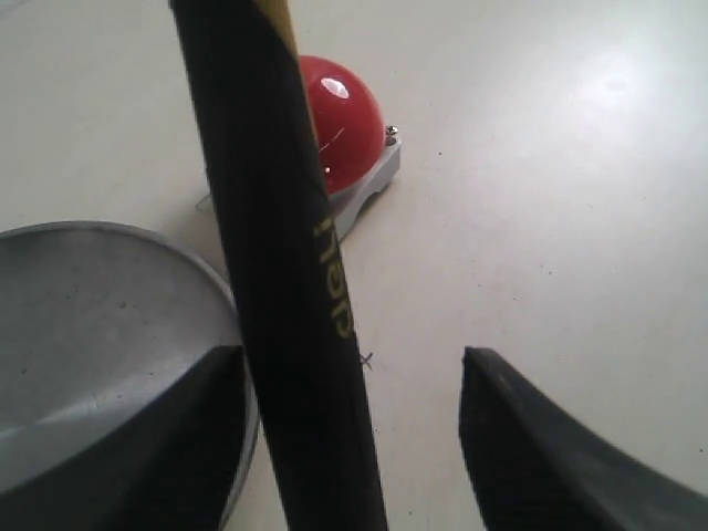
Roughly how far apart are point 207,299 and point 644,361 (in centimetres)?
21.4

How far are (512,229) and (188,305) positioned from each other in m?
0.182

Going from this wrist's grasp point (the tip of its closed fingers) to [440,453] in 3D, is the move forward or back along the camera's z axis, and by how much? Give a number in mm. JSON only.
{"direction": "forward", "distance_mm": 118}

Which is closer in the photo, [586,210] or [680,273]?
[680,273]

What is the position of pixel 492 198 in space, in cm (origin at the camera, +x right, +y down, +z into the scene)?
(8.4, -2.5, 32.5)

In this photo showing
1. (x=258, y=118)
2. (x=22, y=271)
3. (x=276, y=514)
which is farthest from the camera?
(x=22, y=271)

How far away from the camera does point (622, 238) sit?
309 mm

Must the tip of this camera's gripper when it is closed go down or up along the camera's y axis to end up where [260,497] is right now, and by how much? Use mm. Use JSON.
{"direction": "down", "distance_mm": 73}

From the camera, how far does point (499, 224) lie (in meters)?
0.314

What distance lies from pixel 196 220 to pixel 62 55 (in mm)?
194

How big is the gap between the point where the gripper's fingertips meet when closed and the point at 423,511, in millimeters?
133

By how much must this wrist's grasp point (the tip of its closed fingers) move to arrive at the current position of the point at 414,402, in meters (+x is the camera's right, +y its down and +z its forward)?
(0.027, 0.042, 0.131)

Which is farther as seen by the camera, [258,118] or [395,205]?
[395,205]

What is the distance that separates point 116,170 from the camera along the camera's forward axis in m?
0.333

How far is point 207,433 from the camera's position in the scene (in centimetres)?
9.2

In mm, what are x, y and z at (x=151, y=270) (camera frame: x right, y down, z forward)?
(-103, 15, 279)

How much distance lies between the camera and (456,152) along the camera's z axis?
348mm

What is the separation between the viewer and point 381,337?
269 mm

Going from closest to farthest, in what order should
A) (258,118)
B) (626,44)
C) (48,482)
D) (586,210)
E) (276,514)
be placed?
(48,482), (258,118), (276,514), (586,210), (626,44)

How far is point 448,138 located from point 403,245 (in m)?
0.093

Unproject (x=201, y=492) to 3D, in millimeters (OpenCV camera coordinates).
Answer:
(-25, 41, 90)

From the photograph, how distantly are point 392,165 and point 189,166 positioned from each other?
0.410 feet

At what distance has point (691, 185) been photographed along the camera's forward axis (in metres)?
0.334

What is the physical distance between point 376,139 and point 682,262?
180 millimetres

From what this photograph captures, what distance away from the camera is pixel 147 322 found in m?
0.268

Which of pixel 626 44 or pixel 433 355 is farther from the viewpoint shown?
pixel 626 44

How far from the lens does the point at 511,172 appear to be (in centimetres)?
33.8
